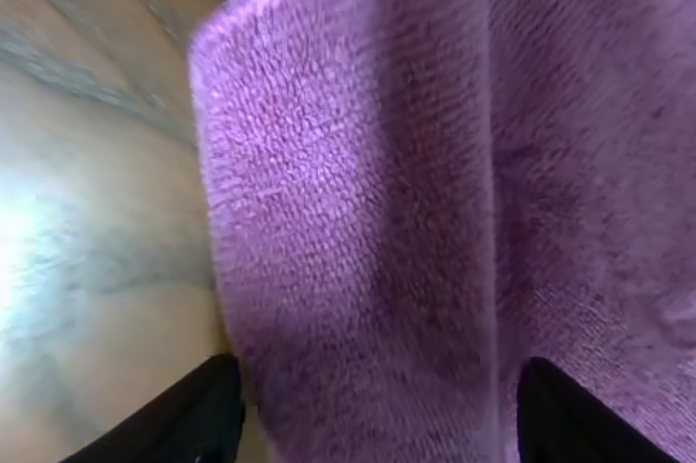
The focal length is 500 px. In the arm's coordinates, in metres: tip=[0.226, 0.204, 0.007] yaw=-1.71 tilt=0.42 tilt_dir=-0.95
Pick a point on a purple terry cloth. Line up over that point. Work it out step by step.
Purple terry cloth: pixel (537, 127)
Where the gripper would land: (359, 370)
Offset right in the picture ≈ 0.039 m
Offset up in the picture ≈ 0.051 m
Picture right, in the arm's axes = (cos(yaw), sin(yaw)) = (cos(-1.71), sin(-1.71)) = (-0.139, -0.990)
Picture up, in the arm's axes = (-sin(yaw), cos(yaw)) = (0.990, -0.139)
Move = offset right × picture right + offset up × picture up = 0.039 × (-0.139, -0.990) + 0.051 × (0.990, -0.139) = (0.045, -0.046) m
Goal = tip + move = (0.226, 0.204) + (0.045, -0.046) = (0.271, 0.158) m
Length of the move = √(0.045² + (-0.046)²) = 0.064 m
Already lined up (within 0.02 m)? 0.064 ≥ 0.02, so no
